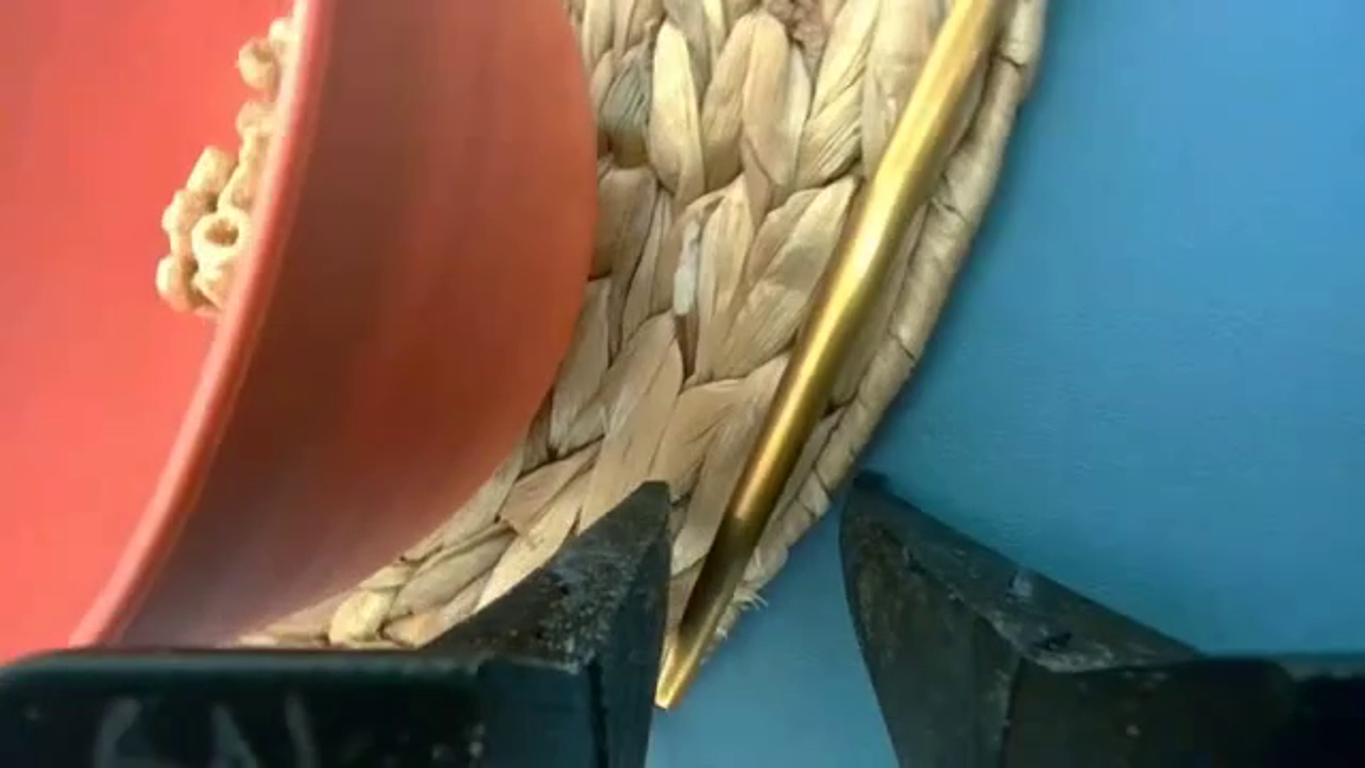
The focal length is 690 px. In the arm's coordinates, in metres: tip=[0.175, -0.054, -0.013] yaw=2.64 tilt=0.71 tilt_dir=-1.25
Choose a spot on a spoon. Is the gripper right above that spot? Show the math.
Spoon: at (843, 321)
Where the gripper would land: (750, 504)
Gap right in the image ≈ 0.023 m
Gap up in the image ≈ 0.024 m
Image right, in the arm's axes = (cos(yaw), sin(yaw)) = (cos(2.64), sin(2.64)) = (-0.877, 0.481)
Image up, in the arm's axes = (-sin(yaw), cos(yaw)) = (-0.481, -0.877)
Move = gap right * image right + gap up * image up = 0.023 * (-0.877, 0.481) + 0.024 * (-0.481, -0.877) = (-0.032, -0.010) m
Target = tip + move = (0.175, -0.054) + (-0.032, -0.010) = (0.143, -0.064) m
Length of the move = sqrt((-0.032)^2 + (-0.010)^2) = 0.034 m
Lined up (within 0.02 m)? 0.034 >= 0.02, so no
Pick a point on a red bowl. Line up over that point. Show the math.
Red bowl: at (365, 280)
Where the gripper would land: (750, 504)
Gap right in the image ≈ 0.002 m
Gap up in the image ≈ 0.021 m
Image right, in the arm's axes = (cos(yaw), sin(yaw)) = (cos(2.64), sin(2.64)) = (-0.877, 0.481)
Image up, in the arm's axes = (-sin(yaw), cos(yaw)) = (-0.481, -0.877)
Move = gap right * image right + gap up * image up = 0.002 * (-0.877, 0.481) + 0.021 * (-0.481, -0.877) = (-0.012, -0.017) m
Target = tip + move = (0.175, -0.054) + (-0.012, -0.017) = (0.163, -0.071) m
Length of the move = sqrt((-0.012)^2 + (-0.017)^2) = 0.021 m
Lined up before moving (within 0.02 m)? 0.021 >= 0.02, so no
